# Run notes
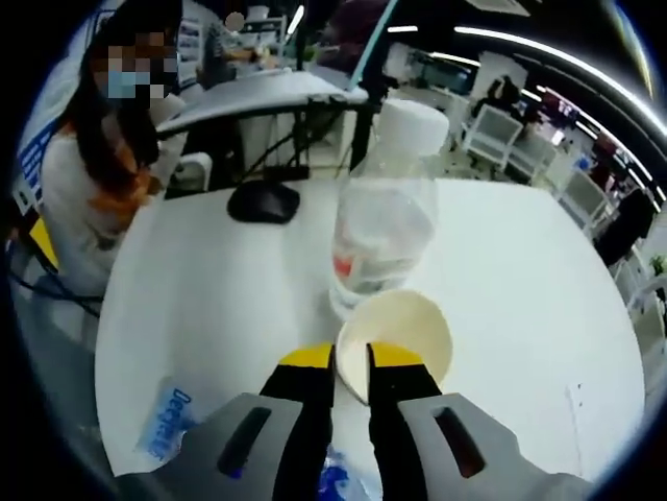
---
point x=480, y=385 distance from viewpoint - 153 millimeters
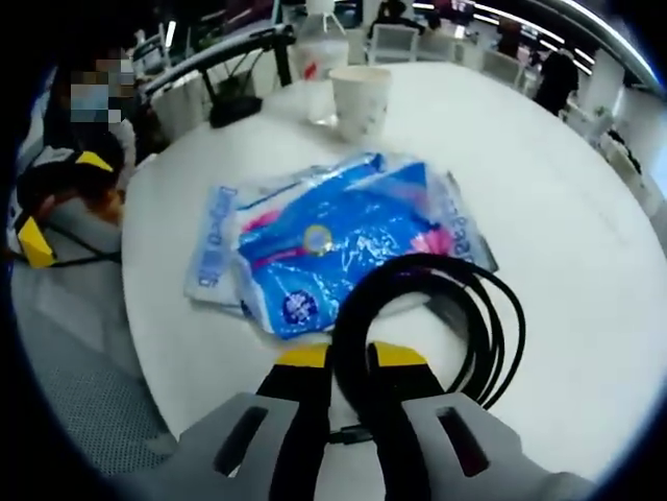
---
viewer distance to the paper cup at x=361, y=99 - 173 millimeters
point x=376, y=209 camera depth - 139 millimeters
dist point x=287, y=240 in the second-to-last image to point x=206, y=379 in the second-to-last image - 175 millimeters
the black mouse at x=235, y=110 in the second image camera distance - 282 millimeters
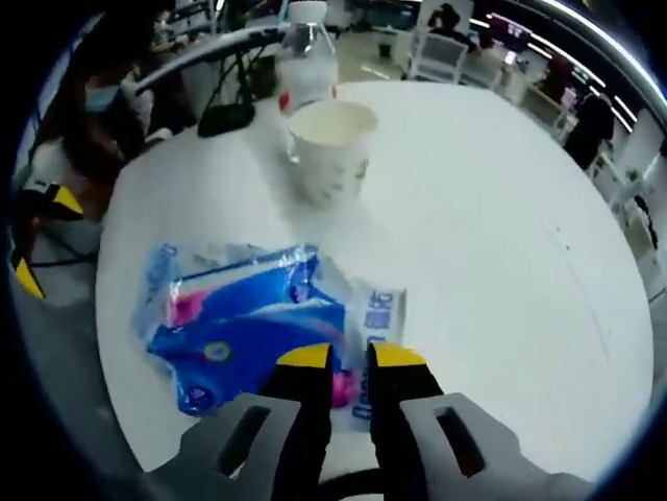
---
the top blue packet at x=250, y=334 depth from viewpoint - 110 millimeters
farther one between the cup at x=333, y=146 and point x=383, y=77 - point x=383, y=77
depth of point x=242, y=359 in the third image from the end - 156 millimeters
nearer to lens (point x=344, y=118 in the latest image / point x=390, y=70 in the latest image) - point x=344, y=118 in the latest image
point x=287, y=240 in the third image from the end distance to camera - 252 millimeters
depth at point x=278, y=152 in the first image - 1552 millimeters
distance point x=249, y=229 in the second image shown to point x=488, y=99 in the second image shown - 590 millimeters
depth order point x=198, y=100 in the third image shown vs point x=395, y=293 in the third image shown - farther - point x=198, y=100 in the third image shown
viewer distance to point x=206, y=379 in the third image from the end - 135 millimeters
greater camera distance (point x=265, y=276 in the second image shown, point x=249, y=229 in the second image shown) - point x=249, y=229 in the second image shown
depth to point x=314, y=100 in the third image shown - 164 millimeters
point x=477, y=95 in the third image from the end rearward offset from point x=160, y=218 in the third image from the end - 2346 millimeters
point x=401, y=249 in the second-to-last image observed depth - 139 millimeters
